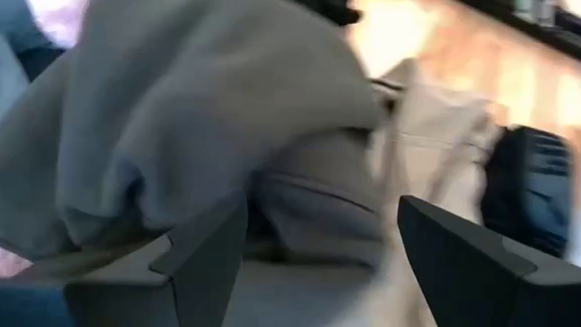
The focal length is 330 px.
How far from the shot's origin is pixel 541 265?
0.199ft

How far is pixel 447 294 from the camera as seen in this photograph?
0.078 metres

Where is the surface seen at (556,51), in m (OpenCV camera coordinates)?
(0.409, -0.172, 0.493)

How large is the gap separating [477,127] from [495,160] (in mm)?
44

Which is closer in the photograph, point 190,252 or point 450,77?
point 190,252

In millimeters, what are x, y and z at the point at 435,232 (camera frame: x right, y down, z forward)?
(37, 17, 82)

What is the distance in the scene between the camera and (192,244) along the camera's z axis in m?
0.069

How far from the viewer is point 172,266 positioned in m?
0.060

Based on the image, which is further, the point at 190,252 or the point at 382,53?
the point at 382,53

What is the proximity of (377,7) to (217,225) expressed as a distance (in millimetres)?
465

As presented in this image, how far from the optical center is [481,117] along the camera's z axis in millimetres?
270

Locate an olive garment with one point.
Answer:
[201,110]

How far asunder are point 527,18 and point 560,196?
359 mm

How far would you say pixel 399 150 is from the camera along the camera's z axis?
0.795 feet

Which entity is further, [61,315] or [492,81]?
[492,81]

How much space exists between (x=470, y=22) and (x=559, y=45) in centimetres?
14.4

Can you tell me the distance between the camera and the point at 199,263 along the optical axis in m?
0.070

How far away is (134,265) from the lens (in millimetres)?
60
